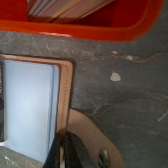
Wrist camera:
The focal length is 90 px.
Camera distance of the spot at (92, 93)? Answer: approximately 8.8 cm
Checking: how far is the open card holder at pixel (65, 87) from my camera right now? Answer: approximately 8.4 cm
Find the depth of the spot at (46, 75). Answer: approximately 7.9 cm
